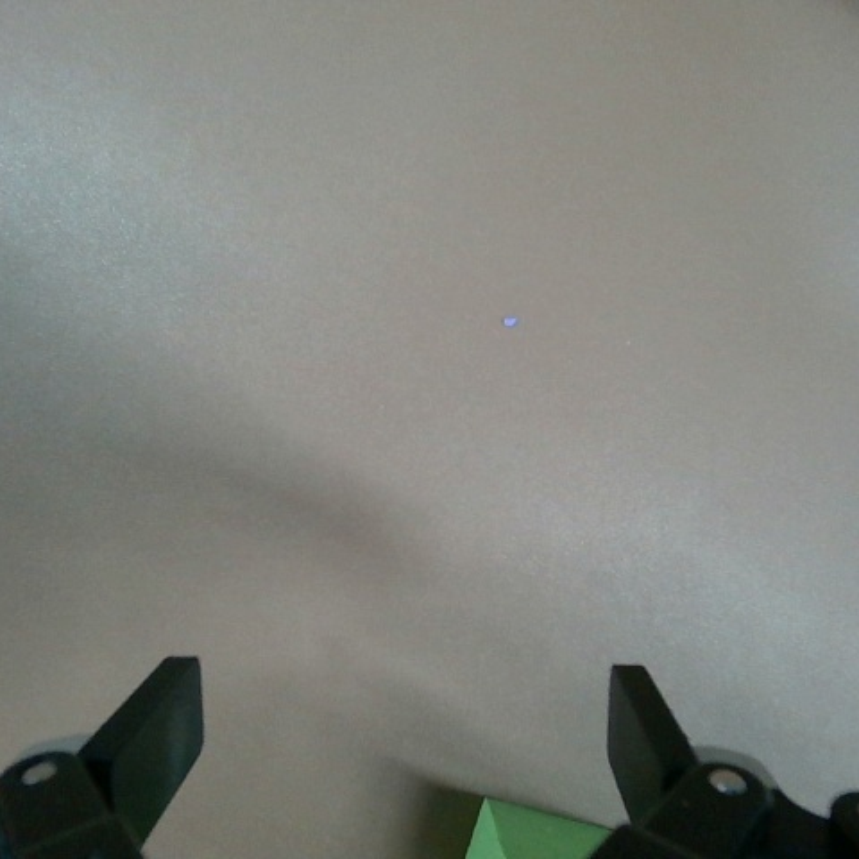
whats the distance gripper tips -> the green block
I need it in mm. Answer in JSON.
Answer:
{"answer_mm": 109}
